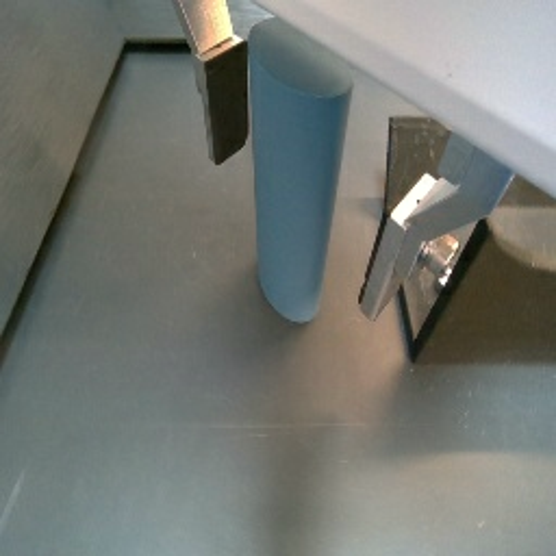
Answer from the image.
| nearer the camera, the spot at pixel (322,246) or the spot at pixel (137,157) | spot at pixel (322,246) |
| distance between the spot at pixel (272,302) and the spot at pixel (405,520) (metres) | 0.095 |
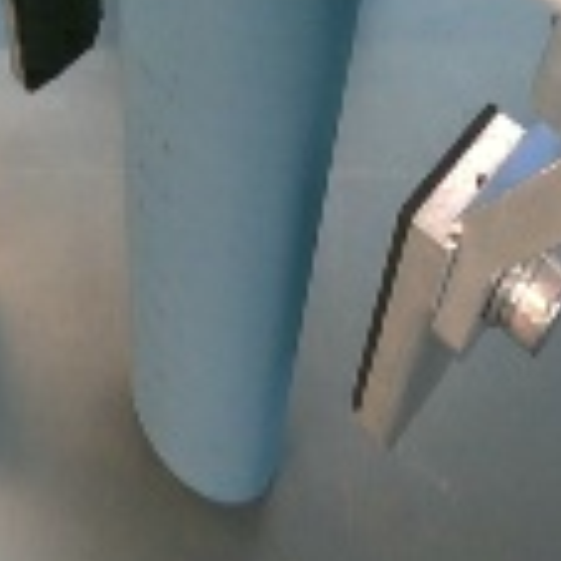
| distance between the spot at pixel (265,156) and the spot at pixel (528,220) (metres) | 0.035 |
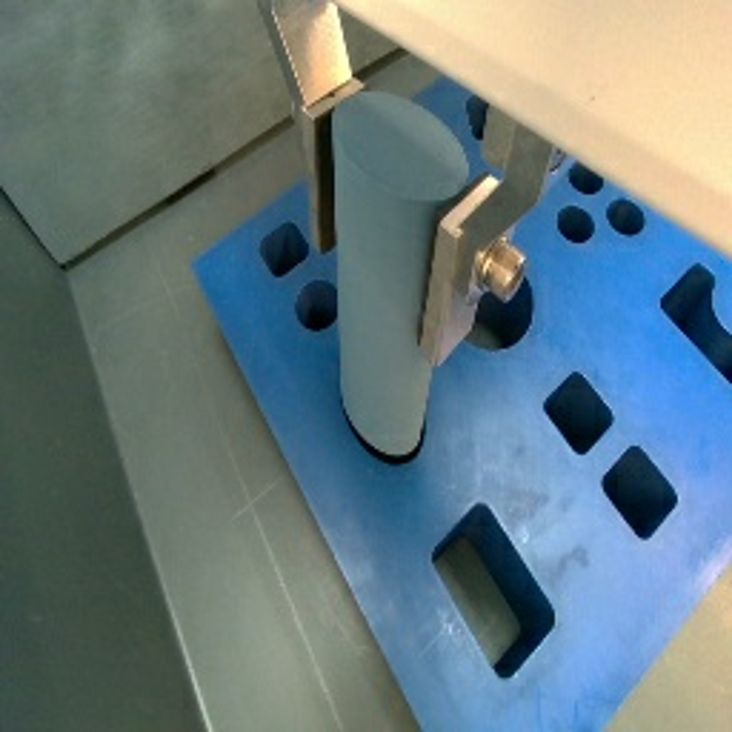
| distance between the spot at pixel (564,353) and the spot at pixel (447,493) (metres) | 0.074 |
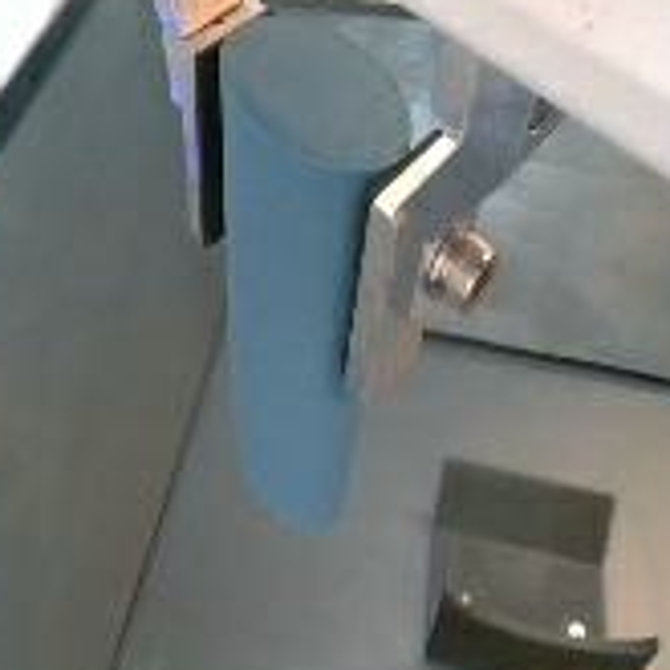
| distance between the spot at pixel (180,318) and the spot at pixel (408,67) (metres) | 0.253 |
